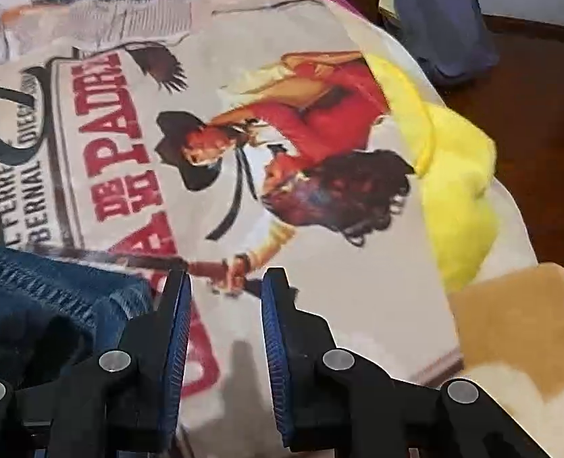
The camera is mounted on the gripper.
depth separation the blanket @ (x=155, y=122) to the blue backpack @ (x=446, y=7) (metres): 0.77
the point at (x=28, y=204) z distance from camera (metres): 0.20
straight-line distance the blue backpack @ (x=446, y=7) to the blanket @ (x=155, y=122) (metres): 1.11
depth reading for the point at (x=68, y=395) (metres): 0.07
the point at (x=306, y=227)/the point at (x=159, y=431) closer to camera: point at (x=159, y=431)
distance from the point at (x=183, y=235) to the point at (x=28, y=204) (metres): 0.09
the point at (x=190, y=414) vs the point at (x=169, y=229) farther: point at (x=169, y=229)
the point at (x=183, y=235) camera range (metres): 0.22
